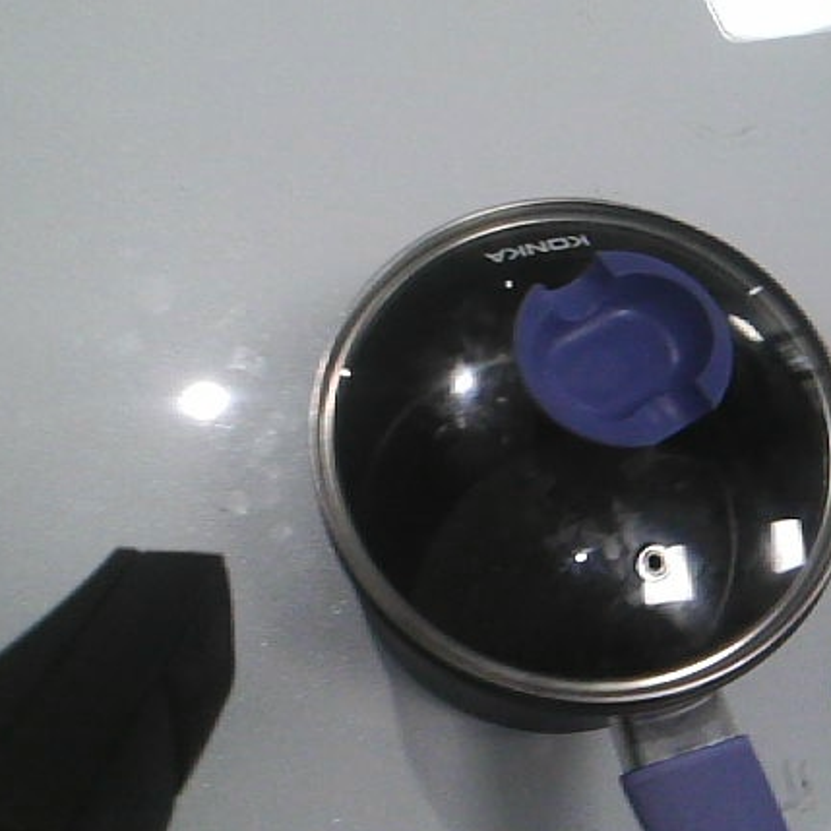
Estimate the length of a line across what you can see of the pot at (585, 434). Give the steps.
Real span ≈ 15.2 cm
Opposite edges: (327, 527), (830, 573)
Span in the image = √((830 − 327)² + (573 − 527)²) = 505 px
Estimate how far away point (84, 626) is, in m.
0.09
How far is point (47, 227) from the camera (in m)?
0.42
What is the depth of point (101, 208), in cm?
42.5
